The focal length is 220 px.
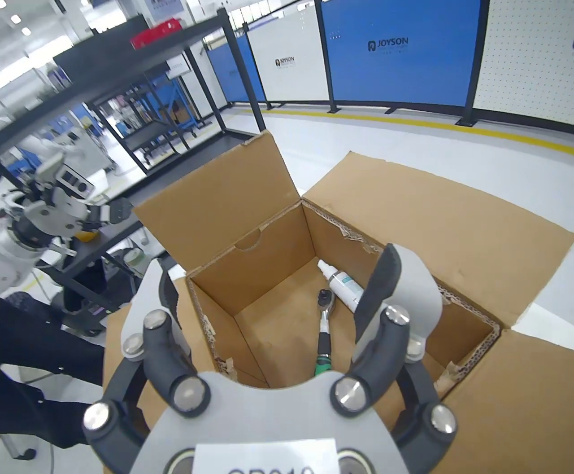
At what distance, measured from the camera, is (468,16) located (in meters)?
1.298

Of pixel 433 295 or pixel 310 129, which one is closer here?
pixel 433 295

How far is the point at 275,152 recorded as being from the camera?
1.066ft

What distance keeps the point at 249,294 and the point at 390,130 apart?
215.8cm

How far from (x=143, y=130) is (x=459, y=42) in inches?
93.40

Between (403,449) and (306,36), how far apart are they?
3.016m

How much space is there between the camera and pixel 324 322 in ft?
1.170

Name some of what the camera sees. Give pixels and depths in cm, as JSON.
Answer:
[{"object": "wrench", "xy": [323, 322], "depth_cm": 35.7}, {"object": "bottle", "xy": [342, 287], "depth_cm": 37.0}]

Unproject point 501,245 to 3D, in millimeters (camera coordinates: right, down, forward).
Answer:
(219, 9, 206)

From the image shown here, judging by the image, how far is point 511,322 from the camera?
0.169 metres

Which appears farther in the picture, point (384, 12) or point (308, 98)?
point (308, 98)

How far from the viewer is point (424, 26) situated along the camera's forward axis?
1516 mm

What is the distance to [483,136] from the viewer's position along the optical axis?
152.6 cm

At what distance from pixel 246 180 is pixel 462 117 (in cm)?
236.5

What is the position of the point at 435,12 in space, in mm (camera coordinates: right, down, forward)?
(1129, -1659, 1407)

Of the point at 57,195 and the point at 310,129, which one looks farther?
the point at 310,129

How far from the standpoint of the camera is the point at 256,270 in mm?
398

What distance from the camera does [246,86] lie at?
2.040 ft
